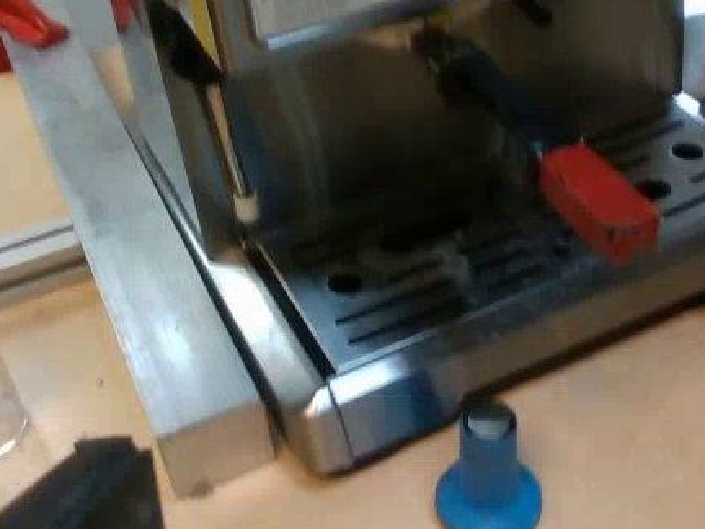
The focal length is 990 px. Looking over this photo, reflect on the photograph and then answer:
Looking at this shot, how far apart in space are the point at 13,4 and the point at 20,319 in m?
0.279

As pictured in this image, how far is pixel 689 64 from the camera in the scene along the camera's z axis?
693 mm

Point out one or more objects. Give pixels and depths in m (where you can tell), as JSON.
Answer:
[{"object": "tabletop", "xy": [673, 395], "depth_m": 0.515}, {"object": "metal holder", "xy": [501, 103], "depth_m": 0.377}, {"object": "espresso machine", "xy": [379, 38]}]

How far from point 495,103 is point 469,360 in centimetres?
15.4

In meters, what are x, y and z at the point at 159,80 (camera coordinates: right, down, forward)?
(-0.094, -0.090, 0.494)

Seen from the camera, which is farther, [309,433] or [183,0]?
[309,433]

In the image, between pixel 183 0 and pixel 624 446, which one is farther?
pixel 624 446

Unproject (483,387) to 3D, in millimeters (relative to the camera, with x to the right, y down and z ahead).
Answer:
(70, 65, 520)

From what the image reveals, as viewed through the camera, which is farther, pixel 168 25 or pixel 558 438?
pixel 558 438

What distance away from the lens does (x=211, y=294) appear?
54.1 cm

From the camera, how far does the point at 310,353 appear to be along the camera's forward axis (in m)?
0.489

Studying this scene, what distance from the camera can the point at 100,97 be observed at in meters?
0.689

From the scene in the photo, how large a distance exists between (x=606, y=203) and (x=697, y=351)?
0.769 feet

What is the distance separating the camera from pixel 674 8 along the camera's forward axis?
0.584 metres

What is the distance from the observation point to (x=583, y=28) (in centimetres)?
56.1

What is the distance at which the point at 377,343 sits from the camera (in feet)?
1.592

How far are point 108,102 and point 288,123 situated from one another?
8.59 inches

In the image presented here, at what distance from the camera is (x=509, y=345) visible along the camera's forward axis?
49.4cm
